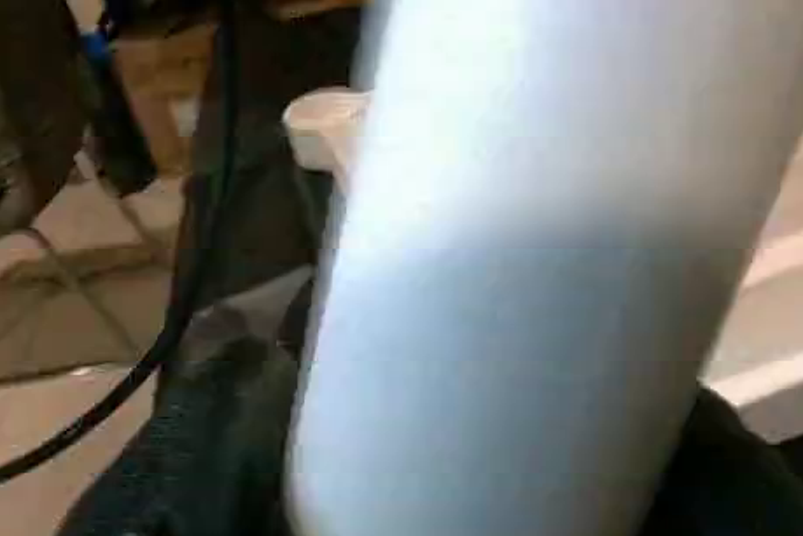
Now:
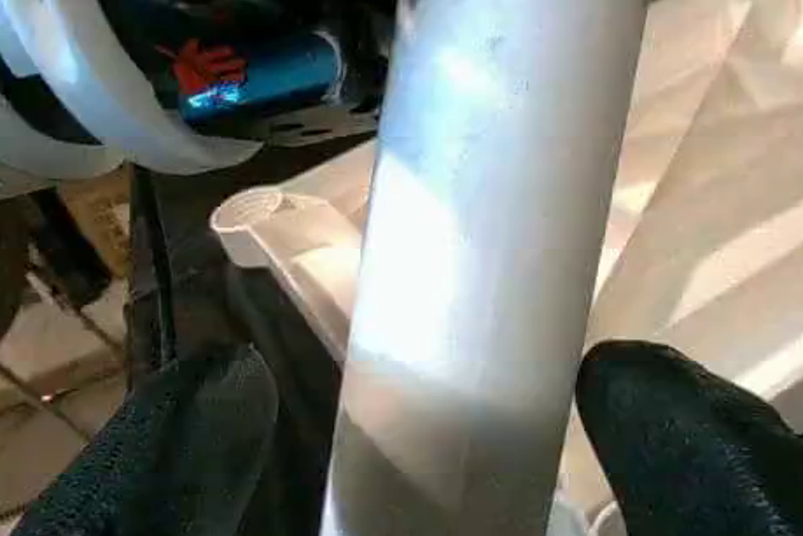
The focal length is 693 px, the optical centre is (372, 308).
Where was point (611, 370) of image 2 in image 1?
on the gripper
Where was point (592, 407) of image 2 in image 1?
on the gripper
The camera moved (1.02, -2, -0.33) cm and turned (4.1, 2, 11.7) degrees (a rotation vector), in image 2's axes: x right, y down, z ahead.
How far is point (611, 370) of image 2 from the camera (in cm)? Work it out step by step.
In image 1: it moves with the camera, so can't triangulate
Estimated depth ≈ 9.6 cm
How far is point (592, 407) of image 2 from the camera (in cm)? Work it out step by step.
In image 1: it moves with the camera, so can't triangulate
Estimated depth ≈ 9.9 cm
